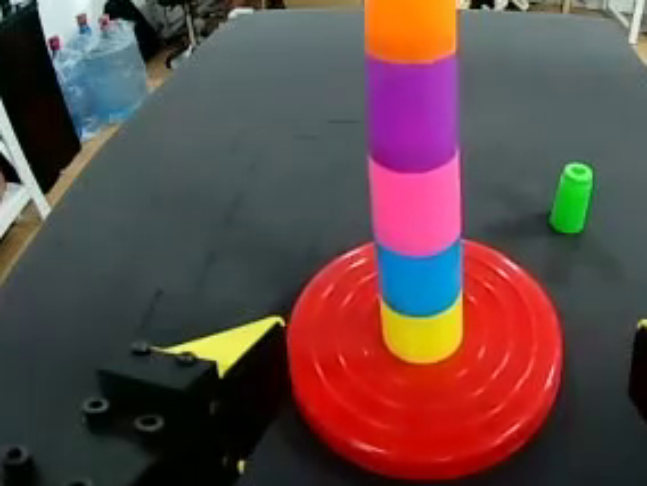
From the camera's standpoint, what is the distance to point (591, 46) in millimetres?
593

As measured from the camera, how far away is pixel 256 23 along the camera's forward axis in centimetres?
76.5

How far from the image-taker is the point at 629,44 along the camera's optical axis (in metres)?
0.594

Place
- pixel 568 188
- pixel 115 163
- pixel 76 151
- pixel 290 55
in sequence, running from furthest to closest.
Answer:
pixel 76 151
pixel 290 55
pixel 115 163
pixel 568 188

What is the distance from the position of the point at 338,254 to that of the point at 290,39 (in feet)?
1.493

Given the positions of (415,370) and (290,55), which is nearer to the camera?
(415,370)

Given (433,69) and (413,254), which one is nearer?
(433,69)

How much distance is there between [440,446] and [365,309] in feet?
0.324

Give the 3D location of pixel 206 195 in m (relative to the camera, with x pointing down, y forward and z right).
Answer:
(-0.041, 0.443, -0.111)

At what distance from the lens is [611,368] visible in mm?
257

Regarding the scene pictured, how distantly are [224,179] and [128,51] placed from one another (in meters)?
1.738

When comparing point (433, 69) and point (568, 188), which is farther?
point (568, 188)

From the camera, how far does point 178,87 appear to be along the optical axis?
0.610 meters

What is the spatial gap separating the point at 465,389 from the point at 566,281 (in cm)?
12.6

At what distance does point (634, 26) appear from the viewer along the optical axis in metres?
2.205

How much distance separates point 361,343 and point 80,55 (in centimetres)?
199.9

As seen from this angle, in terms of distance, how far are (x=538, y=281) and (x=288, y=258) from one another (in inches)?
7.40

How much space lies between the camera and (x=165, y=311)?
1.149 ft

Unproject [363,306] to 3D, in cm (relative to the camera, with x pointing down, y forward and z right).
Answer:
(4.0, 30.0, 2.4)

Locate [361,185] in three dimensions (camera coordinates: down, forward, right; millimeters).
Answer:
(-51, 426, 34)

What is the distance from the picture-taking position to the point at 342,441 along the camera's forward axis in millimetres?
248

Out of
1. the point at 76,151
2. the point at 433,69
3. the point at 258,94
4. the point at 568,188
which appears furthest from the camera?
the point at 76,151

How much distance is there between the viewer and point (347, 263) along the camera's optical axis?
0.327 meters
